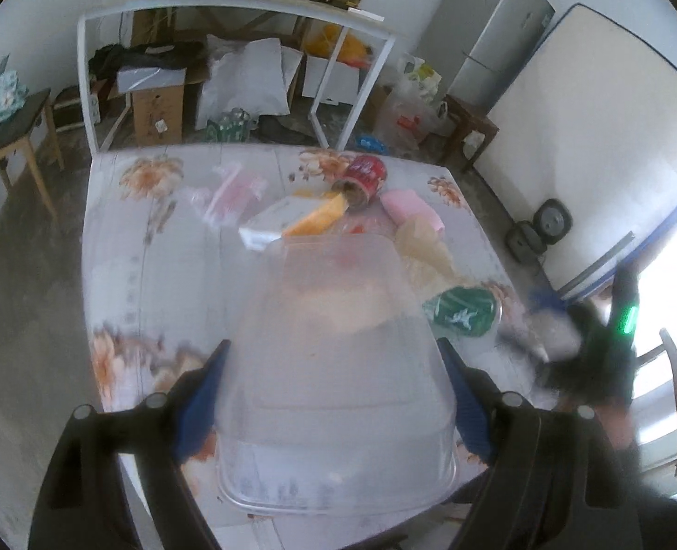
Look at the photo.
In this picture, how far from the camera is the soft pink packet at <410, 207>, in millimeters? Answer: Approx. 462 mm
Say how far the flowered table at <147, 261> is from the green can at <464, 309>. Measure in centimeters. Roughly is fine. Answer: Approx. 38 cm
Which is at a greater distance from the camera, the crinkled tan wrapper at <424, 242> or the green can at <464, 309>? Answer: The crinkled tan wrapper
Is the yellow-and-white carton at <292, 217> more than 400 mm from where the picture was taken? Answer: No
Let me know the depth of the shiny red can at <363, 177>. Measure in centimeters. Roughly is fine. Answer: Approx. 41 cm
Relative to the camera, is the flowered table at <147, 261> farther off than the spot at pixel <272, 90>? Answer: No
